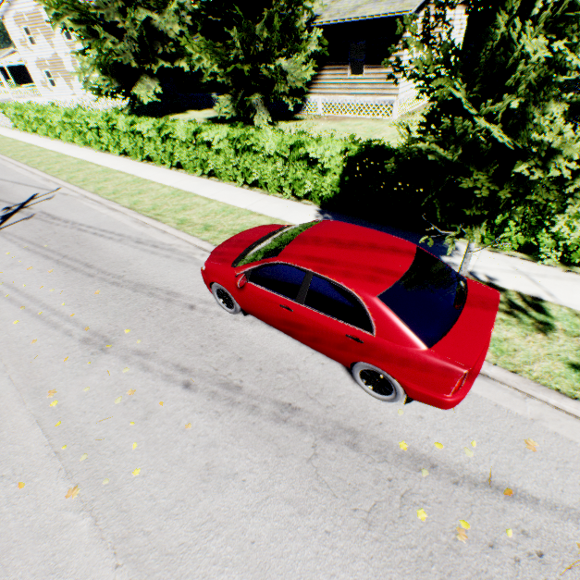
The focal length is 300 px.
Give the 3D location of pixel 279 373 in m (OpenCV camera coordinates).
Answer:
(-0.16, 1.29, 4.60)

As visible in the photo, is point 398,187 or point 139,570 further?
point 398,187

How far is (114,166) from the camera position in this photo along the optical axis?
1348 centimetres

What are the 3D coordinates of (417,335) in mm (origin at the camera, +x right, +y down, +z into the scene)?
(1454, 515, 3387)

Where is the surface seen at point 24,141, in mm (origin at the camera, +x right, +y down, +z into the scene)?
(-17697, -9872, 19518)

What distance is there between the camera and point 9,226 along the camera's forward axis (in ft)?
31.4

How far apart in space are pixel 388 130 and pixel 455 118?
1359 cm

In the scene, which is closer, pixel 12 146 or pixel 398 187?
pixel 398 187

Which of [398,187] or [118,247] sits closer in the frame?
[398,187]

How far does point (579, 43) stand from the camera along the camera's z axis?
247 centimetres

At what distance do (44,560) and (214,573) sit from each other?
1.81 metres

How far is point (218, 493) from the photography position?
3.42 meters

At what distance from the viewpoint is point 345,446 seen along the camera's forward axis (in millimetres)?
3717

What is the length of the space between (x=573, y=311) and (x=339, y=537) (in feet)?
16.8

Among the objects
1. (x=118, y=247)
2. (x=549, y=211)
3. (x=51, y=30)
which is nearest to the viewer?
(x=549, y=211)

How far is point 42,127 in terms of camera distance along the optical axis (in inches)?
750

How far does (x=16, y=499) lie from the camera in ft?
11.6

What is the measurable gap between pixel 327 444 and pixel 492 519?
179cm

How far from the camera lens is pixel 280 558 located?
296 cm

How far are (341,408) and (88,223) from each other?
9.56 m

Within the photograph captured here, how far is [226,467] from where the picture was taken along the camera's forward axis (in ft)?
11.9

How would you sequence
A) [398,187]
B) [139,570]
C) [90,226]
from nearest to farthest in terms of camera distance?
[139,570]
[398,187]
[90,226]

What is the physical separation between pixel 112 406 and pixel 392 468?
3938mm
